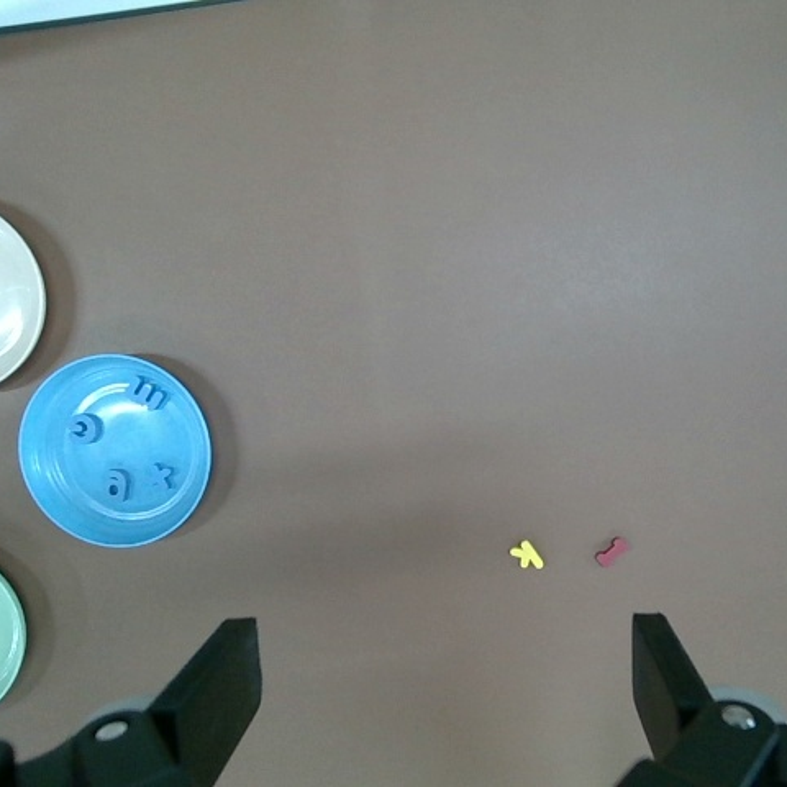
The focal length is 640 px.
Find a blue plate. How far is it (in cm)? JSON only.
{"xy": [113, 443], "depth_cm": 65.5}
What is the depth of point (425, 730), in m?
0.680
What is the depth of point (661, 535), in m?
0.655
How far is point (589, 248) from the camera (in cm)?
63.3
